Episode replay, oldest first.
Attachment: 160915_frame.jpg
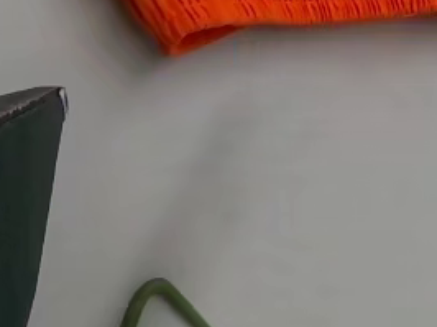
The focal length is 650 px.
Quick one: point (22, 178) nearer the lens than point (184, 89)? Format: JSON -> {"result": true}
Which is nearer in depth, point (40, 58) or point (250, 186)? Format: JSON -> {"result": "point (40, 58)"}
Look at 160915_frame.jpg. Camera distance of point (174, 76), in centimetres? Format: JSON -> {"result_cm": 18}
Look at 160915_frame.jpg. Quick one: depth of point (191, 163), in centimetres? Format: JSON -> {"result_cm": 19}
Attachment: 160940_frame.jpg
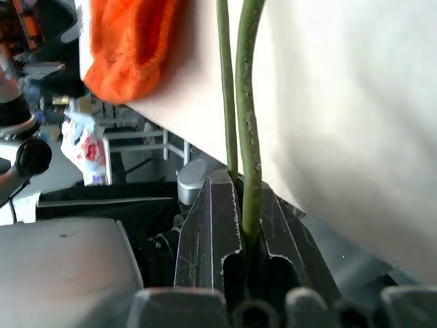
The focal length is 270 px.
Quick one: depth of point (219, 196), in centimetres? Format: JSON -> {"result_cm": 7}
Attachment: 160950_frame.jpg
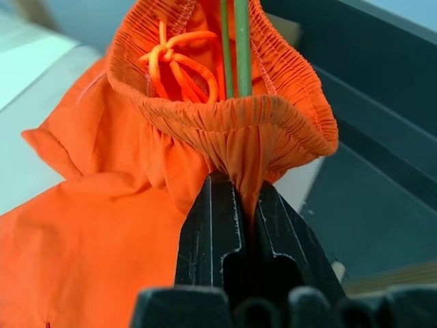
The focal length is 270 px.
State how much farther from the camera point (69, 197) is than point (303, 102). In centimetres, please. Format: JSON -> {"result_cm": 7}
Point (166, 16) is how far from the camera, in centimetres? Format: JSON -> {"result_cm": 14}
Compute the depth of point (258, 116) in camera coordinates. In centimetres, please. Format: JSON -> {"result_cm": 6}
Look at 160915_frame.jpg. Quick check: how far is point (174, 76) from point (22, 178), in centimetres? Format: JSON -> {"result_cm": 11}
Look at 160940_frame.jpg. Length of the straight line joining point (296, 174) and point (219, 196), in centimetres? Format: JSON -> {"result_cm": 5}
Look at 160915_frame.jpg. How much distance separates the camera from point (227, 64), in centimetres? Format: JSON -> {"result_cm": 19}
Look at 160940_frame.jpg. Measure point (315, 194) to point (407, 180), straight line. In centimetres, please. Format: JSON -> {"result_cm": 3}
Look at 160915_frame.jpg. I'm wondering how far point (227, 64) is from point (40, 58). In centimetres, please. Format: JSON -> {"result_cm": 6}
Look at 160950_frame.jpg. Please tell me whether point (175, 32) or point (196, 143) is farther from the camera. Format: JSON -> {"result": "point (175, 32)"}
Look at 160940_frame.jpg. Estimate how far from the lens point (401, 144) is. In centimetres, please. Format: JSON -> {"result_cm": 7}
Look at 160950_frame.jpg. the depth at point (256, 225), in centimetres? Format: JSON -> {"result_cm": 7}
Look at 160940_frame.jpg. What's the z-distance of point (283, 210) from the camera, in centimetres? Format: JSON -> {"result_cm": 7}
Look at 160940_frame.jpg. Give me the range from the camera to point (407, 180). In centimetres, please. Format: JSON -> {"result_cm": 7}
